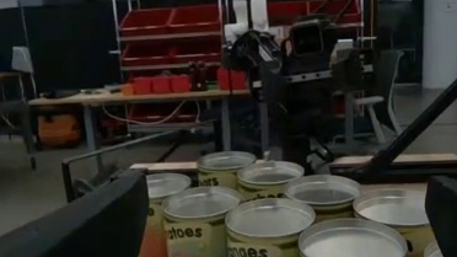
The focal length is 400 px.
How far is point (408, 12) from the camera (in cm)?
521.9
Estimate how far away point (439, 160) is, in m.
0.797
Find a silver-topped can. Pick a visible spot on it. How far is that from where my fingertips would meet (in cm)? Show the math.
Where the fingertips would meet: at (297, 197), depth ≈ 11.0 cm
Silver-topped can: at (329, 192), depth ≈ 33.2 cm
Forward = object depth − fingertip depth = 33.2 − 11.0 = 22.2 cm
Right of the fingertips ≈ 4.8 cm
Down from the fingertips ≈ 3.5 cm
Total distance = √(forward² + right² + down²) = √(22.2² + 4.8² + 3.5²) = 23.0 cm
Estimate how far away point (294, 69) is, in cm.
57.9
